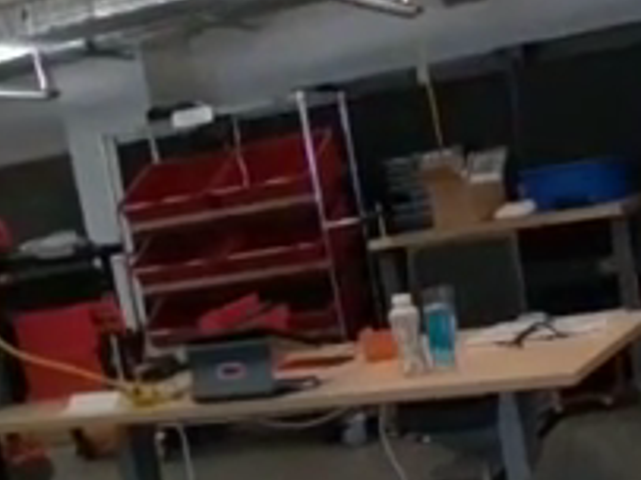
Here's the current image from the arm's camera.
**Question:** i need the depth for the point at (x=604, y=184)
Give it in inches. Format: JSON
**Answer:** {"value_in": 183.7}

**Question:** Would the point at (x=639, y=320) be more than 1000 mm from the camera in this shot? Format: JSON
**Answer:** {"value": true}

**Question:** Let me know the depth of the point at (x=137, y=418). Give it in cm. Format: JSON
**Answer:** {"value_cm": 238.9}

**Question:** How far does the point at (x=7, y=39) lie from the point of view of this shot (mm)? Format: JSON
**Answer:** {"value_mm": 5282}

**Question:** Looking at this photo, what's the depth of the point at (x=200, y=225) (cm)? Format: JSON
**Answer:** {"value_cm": 518.4}

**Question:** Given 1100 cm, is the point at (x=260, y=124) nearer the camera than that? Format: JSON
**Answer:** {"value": true}

